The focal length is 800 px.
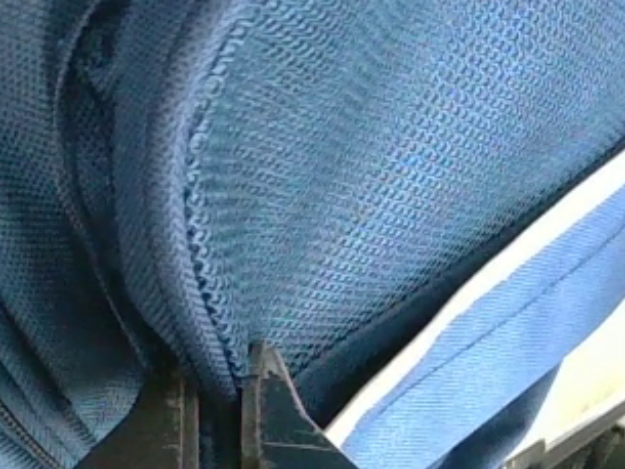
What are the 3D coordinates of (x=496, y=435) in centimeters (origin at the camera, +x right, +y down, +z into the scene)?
(6.2, 6.8, 27.7)

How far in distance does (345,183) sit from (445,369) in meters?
0.075

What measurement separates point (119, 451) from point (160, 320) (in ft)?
0.097

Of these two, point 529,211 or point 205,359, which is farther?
point 529,211

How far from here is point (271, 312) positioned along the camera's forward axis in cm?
13.4

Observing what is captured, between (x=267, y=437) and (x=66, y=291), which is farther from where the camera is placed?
(x=66, y=291)

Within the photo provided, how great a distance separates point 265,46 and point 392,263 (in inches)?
2.26

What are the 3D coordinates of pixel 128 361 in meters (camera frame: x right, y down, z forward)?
(-0.032, 0.022, 0.137)

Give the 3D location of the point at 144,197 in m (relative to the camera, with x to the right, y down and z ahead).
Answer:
(-0.023, -0.005, 0.107)

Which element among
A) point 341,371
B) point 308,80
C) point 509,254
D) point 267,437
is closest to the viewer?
point 267,437

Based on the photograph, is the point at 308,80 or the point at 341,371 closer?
the point at 308,80

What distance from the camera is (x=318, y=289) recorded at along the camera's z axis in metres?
0.141

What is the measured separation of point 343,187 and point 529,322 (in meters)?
0.098

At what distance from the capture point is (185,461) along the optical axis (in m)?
0.092

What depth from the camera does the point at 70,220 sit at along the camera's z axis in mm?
118

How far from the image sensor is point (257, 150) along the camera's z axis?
11.7cm

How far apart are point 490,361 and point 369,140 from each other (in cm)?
9.5

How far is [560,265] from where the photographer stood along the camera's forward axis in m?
0.208

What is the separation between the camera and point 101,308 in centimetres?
13.0

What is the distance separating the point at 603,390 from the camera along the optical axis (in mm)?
558

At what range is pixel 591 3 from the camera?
0.518ft

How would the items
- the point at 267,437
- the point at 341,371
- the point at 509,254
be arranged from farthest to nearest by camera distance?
the point at 509,254 > the point at 341,371 > the point at 267,437
